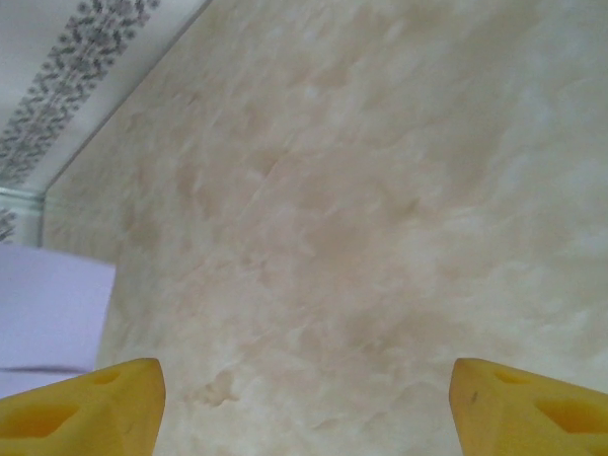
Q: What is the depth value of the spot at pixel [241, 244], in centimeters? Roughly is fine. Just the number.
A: 35
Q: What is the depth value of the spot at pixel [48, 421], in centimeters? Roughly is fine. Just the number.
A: 7
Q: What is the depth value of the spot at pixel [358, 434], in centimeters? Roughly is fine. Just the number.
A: 24
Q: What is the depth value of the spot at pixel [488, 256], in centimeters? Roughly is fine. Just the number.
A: 21
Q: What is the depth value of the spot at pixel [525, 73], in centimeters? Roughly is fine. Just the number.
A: 22
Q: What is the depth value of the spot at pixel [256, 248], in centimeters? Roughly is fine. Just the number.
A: 34
